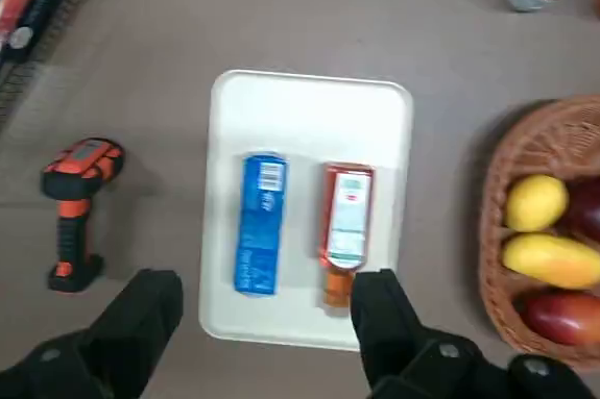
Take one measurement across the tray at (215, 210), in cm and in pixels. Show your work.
True size: about 37.8 cm
Edges: (291, 345), (314, 76)
Size in pixels = sqrt((314 - 291)^2 + (345 - 76)^2) = 270 px
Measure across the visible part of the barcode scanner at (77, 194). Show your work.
True size: about 19.1 cm
Edges: (57, 290), (89, 138)
Size in pixels = sqrt((89 - 57)^2 + (290 - 138)^2) = 155 px
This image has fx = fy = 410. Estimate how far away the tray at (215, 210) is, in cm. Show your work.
Depth = focal length * true size / size in pixels = 410 * 37.8 / 270 = 57.4 cm
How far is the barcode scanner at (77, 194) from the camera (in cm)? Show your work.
Depth = focal length * true size / size in pixels = 410 * 19.1 / 155 = 50.5 cm
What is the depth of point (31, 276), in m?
0.580
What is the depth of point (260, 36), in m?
0.532
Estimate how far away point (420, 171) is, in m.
0.539
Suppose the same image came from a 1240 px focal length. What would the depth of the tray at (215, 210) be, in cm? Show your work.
Depth = focal length * true size / size in pixels = 1240 * 37.8 / 270 = 173.6 cm
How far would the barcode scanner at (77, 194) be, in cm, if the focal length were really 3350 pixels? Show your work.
Depth = focal length * true size / size in pixels = 3350 * 19.1 / 155 = 412.8 cm
